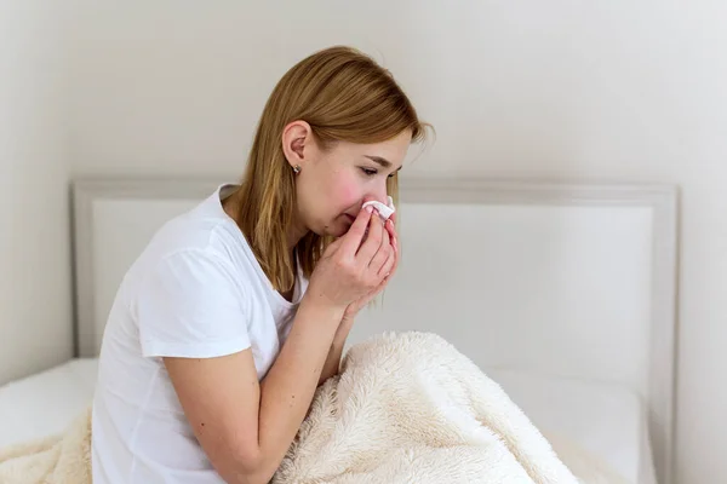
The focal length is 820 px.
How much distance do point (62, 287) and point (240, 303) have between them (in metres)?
1.19

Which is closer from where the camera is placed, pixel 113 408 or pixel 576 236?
pixel 113 408

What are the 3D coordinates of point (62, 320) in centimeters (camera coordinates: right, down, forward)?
(-76, 20, 207)

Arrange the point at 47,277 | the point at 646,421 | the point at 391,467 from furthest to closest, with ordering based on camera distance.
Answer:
the point at 47,277 > the point at 646,421 > the point at 391,467

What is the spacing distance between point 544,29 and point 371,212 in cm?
86

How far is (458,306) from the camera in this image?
5.97 feet

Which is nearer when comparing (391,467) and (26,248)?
(391,467)

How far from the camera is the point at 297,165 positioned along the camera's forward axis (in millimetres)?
1109

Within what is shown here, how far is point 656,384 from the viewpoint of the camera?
68.3 inches

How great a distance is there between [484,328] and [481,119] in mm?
462

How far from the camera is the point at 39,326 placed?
78.1 inches

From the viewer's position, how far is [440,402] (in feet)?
3.37

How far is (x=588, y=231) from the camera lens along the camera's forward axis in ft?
5.71

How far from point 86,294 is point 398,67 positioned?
0.96m

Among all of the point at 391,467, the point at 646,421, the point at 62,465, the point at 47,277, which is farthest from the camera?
the point at 47,277

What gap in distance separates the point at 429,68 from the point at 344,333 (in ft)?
2.74

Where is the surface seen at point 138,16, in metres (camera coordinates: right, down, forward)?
(-0.55, -0.55, 2.02)

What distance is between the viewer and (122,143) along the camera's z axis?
2.06m

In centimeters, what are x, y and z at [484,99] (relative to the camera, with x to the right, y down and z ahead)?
(27, -31, 182)

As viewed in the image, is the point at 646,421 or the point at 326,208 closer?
the point at 326,208

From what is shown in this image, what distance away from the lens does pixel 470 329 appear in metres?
1.82

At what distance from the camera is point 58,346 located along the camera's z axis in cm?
206

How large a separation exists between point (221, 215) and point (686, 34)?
3.66 feet
